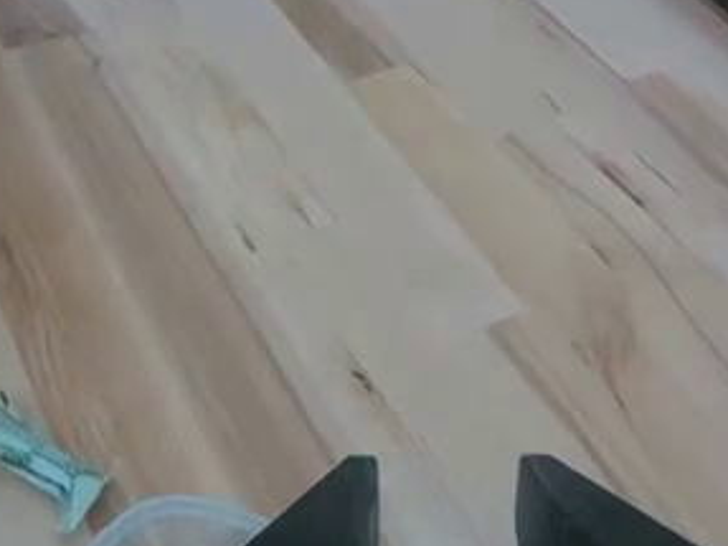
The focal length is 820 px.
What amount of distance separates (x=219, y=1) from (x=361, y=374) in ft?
0.772

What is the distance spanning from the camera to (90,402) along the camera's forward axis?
0.914 ft

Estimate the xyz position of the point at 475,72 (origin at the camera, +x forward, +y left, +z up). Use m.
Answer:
(0.414, -0.055, 0.097)

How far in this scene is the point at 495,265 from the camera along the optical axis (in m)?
0.334

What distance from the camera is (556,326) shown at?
0.316 m

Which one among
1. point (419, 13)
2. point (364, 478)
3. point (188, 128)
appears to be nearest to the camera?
point (364, 478)

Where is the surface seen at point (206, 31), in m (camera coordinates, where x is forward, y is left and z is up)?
(0.417, 0.077, 0.117)

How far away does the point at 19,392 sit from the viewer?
0.279 meters

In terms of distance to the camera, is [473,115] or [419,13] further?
[419,13]

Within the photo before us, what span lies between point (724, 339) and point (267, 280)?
179 millimetres

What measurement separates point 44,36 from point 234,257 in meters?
0.168

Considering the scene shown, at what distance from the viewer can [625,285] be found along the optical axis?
0.333m

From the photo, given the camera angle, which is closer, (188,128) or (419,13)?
(188,128)

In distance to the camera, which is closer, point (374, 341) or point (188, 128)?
point (374, 341)

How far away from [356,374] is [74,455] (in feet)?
0.325

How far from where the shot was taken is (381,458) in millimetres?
274

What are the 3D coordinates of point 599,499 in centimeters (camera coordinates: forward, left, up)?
(8.9, -2.6, -2.5)

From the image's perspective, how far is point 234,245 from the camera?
0.329m

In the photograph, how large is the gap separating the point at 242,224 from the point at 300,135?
0.197 feet

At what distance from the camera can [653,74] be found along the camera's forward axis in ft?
1.394

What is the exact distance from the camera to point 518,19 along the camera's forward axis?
1.466ft

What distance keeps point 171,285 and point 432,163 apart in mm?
128

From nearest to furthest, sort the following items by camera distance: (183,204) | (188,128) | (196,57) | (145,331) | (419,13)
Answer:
(145,331) → (183,204) → (188,128) → (196,57) → (419,13)
